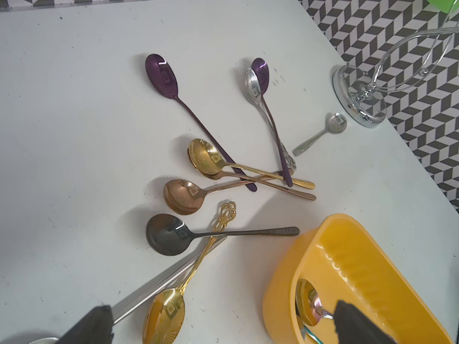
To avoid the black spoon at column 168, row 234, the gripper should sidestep right.
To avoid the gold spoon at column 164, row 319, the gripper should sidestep right.
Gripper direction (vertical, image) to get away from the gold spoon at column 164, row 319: up.
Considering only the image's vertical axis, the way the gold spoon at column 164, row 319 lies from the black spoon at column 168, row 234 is down.
